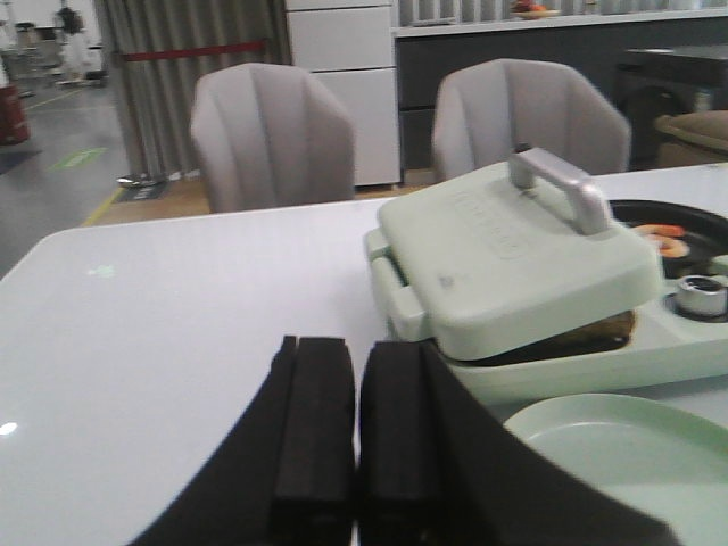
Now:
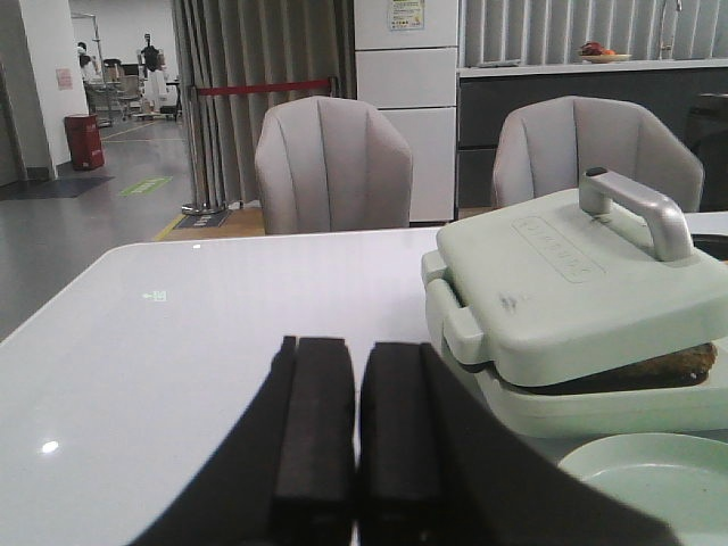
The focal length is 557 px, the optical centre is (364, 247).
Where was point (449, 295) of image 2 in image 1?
[392, 274]
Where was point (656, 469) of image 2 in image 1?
[585, 425]
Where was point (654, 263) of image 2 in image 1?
[577, 237]
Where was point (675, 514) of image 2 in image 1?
[606, 468]
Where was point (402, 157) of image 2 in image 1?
[342, 123]
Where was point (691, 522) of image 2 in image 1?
[620, 475]
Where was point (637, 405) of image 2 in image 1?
[566, 370]
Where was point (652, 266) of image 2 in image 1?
[575, 240]
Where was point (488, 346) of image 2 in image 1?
[429, 324]
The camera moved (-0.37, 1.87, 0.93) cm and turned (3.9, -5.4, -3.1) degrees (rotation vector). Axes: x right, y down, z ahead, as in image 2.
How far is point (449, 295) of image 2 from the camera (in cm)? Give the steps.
Match in image 1: (392, 274)
Lens distortion: small
With the camera's turn undone = (392, 274) rotated by (-3.9, 5.4, 3.1) degrees = (443, 316)
Disparity in y = 316 - 295 = 21 px
Pixels from centre = 316 - 247 = 69 px
Depth = (focal length * move down - pixels from centre * move ahead) / disparity = (557 * 1.87 - 69 * 0.93) / 21 = (1041.59 - 64.17) / 21 = 977.42 / 21 = 46.5 cm
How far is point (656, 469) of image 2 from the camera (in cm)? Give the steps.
Match in image 1: (585, 425)
Lens distortion: small
With the camera's turn undone = (585, 425) rotated by (-3.9, 5.4, 3.1) degrees = (643, 491)
Disparity in y = 491 - 469 = 22 px
Pixels from centre = 491 - 247 = 244 px
Depth = (focal length * move down - pixels from centre * move ahead) / disparity = (557 * 1.87 - 244 * 0.93) / 22 = (1041.59 - 226.92) / 22 = 814.67 / 22 = 37.0 cm
